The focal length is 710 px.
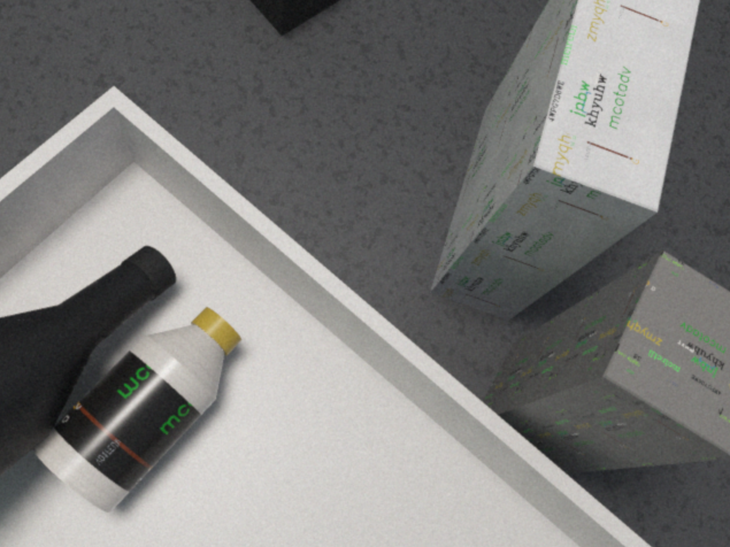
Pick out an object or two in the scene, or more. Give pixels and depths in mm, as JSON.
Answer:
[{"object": "box", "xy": [639, 372], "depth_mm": 294}, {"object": "bottle", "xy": [138, 410], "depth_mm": 394}]

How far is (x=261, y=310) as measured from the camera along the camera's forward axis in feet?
1.57

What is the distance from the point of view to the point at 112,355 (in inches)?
17.95

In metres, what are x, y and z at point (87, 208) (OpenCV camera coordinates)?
(-0.185, -0.043, 0.483)

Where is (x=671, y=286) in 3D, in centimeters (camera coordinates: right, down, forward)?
(13.5, 0.6, 30.8)

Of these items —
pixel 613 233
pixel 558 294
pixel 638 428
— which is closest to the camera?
pixel 638 428

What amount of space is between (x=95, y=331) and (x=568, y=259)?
0.27 metres

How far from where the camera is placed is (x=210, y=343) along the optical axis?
1.395ft

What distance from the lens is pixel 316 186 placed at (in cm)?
51.5

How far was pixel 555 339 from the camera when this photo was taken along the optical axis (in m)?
0.40

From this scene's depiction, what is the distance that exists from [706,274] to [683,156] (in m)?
0.10

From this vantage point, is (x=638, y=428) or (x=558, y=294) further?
(x=558, y=294)

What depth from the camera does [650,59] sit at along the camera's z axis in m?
0.34

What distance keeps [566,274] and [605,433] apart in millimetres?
97

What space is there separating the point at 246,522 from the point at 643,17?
0.36m

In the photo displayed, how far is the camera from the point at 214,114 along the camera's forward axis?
0.52 meters

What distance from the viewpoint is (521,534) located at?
457 mm
